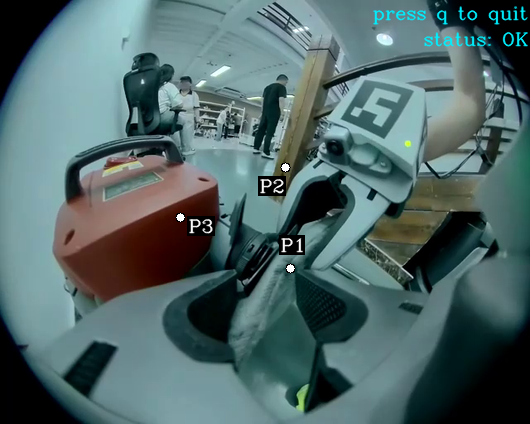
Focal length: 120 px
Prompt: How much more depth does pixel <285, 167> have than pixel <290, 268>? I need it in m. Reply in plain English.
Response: I'd say 0.752 m.

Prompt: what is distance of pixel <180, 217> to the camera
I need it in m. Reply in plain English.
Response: I'd say 0.079 m.

